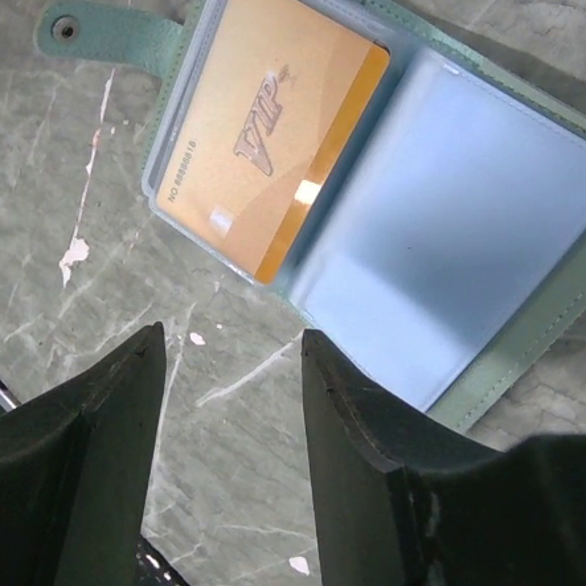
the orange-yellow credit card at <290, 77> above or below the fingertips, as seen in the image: above
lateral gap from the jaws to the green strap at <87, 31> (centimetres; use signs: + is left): 5.4
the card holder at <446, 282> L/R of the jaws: right
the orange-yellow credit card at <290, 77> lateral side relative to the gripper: right
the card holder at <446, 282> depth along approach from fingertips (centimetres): 2.1
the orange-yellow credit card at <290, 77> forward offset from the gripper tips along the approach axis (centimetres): 7.3
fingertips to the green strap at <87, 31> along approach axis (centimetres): 11.6
